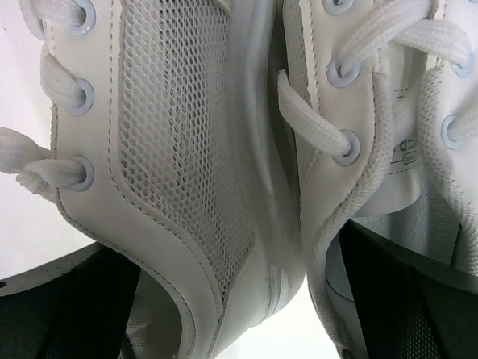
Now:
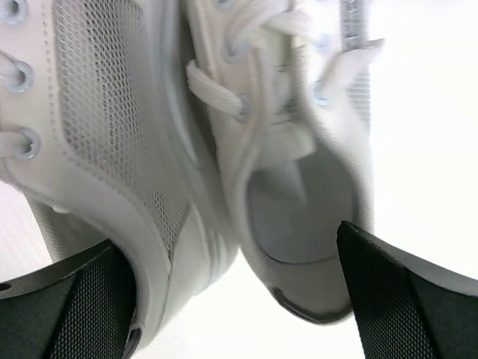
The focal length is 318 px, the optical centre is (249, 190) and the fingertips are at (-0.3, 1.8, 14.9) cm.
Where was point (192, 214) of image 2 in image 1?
[255, 249]
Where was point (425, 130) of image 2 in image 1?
out of view
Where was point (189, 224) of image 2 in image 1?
[249, 261]
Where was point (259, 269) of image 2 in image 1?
[330, 327]
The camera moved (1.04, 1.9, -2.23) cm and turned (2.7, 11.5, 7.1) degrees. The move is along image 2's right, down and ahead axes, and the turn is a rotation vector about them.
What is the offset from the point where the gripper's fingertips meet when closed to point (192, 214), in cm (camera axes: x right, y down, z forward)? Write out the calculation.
Same point in image 1: (255, 249)
Lens distortion: small
With the camera's turn undone = (255, 249) rotated by (-2.7, -11.5, -7.1) degrees = (199, 268)
Disparity in y = 268 - 214 = 54 px
Pixels from centre = 268 - 190 = 78 px
Depth = (focal length * move down - pixels from centre * move ahead) / disparity = (318 * 1.9 - 78 * (-2.23)) / 54 = (604.2 - (-173.94)) / 54 = 778.14 / 54 = 14.4 cm
Right of the camera = (x - centre x) * depth / focal length = (192 - 249) * 14.4 / 318 = -2.6 cm
Down from the camera = (y - centre y) * depth / focal length = (214 - 190) * 14.4 / 318 = 1.1 cm
From the fingertips = (right, down, depth) - fingertips = (-2.6, 1.1, 14.4) - (-0.3, 1.8, 14.9) = (-2.3, -0.7, -0.5) cm
Would the fingertips close on that exact spot? maybe
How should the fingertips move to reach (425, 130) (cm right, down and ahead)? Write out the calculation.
Same point in image 1: out of view, so can't triangulate
Estimated depth ~ 19.3 cm
Right of the camera = (x - centre x) * depth / focal length = (425 - 249) * 19.3 / 318 = 10.7 cm
Down from the camera = (y - centre y) * depth / focal length = (130 - 190) * 19.3 / 318 = -3.6 cm
From the fingertips = (right, down, depth) - fingertips = (10.7, -3.6, 19.3) - (-0.3, 1.8, 14.9) = (11.0, -5.4, 4.4) cm
Would the fingertips close on that exact spot? no
